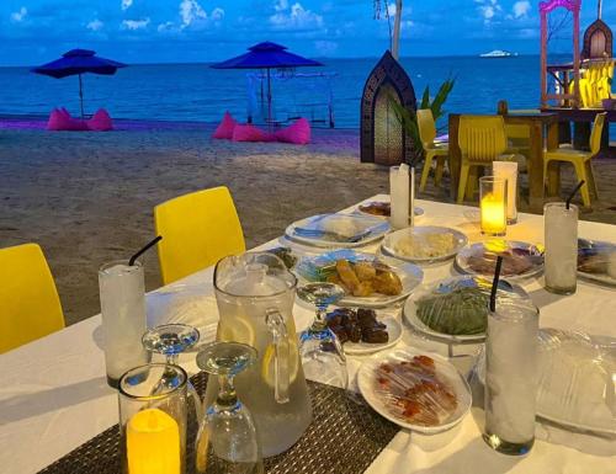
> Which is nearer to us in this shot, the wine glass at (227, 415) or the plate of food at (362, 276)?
The wine glass is closer.
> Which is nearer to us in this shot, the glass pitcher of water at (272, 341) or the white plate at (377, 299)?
The glass pitcher of water is closer.
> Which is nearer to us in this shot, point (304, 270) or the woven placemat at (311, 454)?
The woven placemat at (311, 454) is closer.
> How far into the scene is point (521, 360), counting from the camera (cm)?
Looks like 116.6 cm.
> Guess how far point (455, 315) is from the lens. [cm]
Looks like 151.6 cm.
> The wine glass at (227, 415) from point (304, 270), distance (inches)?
~29.4 in
